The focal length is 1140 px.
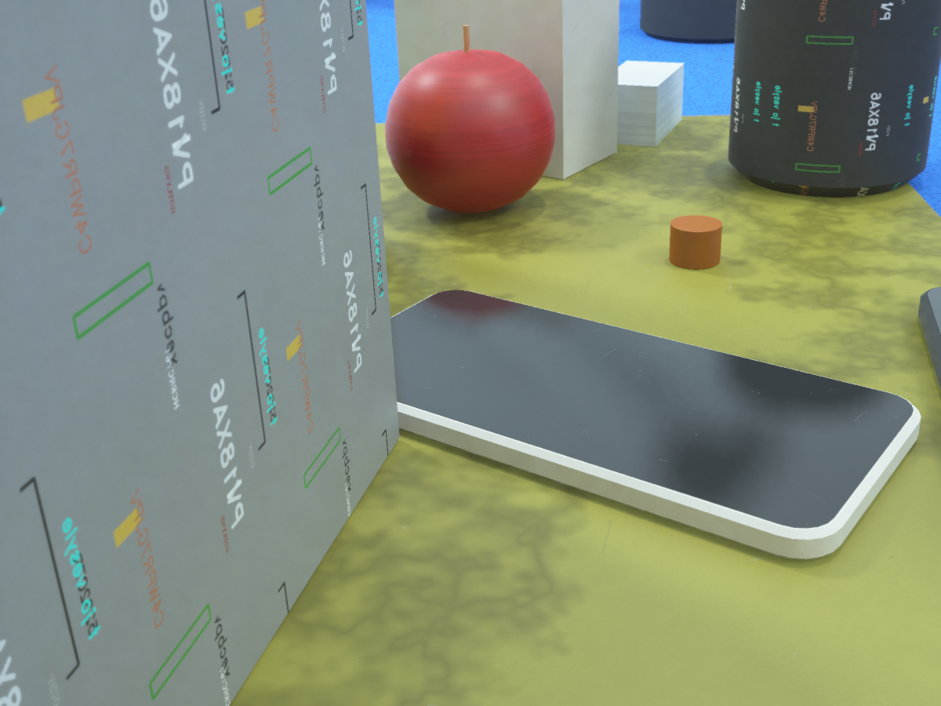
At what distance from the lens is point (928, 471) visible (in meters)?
0.280

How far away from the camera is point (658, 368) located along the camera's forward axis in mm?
319

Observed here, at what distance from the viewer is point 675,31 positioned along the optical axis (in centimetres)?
78.8

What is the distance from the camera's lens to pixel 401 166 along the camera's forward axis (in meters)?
0.454

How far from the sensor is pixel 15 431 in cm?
14.7

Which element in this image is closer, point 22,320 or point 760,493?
point 22,320

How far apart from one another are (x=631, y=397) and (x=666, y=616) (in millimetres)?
81

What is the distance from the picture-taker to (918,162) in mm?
471

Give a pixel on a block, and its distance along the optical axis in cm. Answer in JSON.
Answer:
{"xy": [648, 101], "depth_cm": 54.2}

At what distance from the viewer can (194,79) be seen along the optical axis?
185mm

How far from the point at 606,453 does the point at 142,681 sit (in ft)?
0.431

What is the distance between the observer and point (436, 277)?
0.409 meters

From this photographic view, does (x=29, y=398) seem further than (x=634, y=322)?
No

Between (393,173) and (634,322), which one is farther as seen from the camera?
(393,173)

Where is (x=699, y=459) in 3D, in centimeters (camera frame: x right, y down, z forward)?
(5.5, 2.5, 27.4)

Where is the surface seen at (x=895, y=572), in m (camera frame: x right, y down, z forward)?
(0.091, 0.047, 0.245)

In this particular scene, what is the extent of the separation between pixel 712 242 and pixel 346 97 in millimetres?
190

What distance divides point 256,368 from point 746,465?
0.122 m

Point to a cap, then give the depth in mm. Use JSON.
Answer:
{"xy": [695, 242], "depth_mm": 401}
